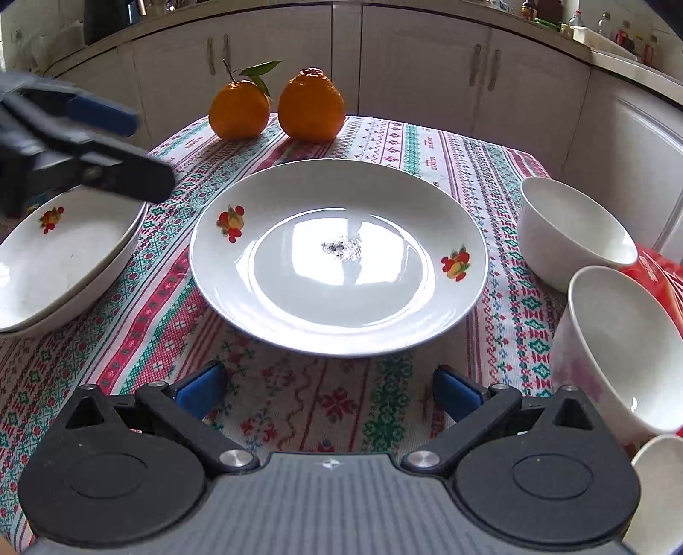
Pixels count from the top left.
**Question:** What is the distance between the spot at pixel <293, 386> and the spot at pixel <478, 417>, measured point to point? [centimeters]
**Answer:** 9.8 centimeters

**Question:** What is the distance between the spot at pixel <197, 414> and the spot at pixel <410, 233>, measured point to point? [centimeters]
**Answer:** 18.3 centimeters

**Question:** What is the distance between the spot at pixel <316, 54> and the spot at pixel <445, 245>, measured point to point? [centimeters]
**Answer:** 90.1 centimeters

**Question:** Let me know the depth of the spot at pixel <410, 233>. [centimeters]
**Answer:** 22.4 centimeters

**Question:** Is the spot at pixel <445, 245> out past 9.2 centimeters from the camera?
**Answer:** yes

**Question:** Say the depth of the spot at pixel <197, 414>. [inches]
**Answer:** 4.1 inches

